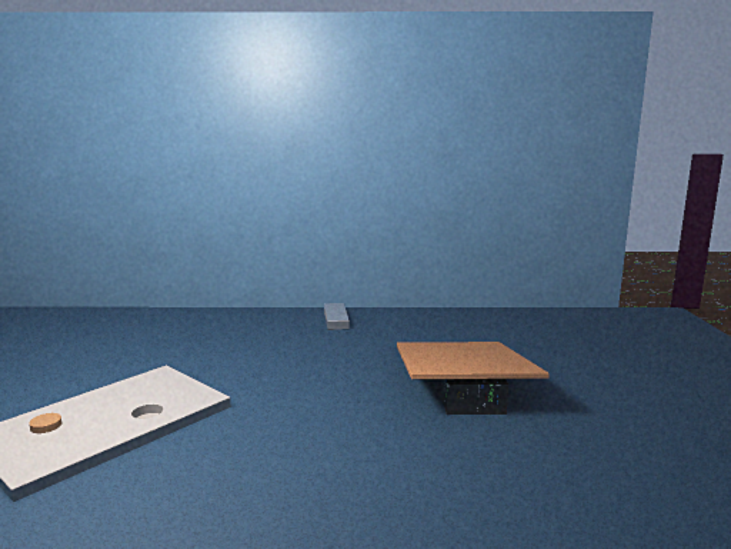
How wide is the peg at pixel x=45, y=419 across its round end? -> 1 inch.
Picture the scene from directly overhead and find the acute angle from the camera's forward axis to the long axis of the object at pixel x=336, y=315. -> 7 degrees.
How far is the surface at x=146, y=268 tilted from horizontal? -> 90 degrees.
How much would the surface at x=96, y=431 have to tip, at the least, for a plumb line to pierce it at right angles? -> 0 degrees.
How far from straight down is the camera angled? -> 75 degrees.
